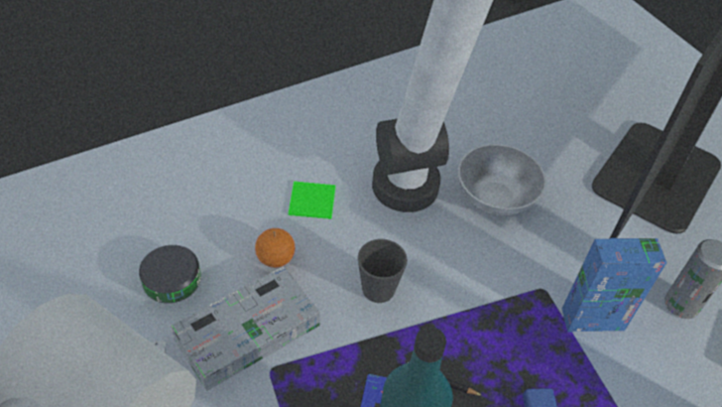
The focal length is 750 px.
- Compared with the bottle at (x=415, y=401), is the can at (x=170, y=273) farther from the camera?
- Yes
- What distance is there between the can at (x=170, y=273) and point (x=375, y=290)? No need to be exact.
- 29 cm
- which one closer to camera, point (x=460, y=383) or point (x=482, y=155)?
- Point (x=460, y=383)
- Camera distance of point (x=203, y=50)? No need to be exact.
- 260 cm
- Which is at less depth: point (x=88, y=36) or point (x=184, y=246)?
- Point (x=184, y=246)
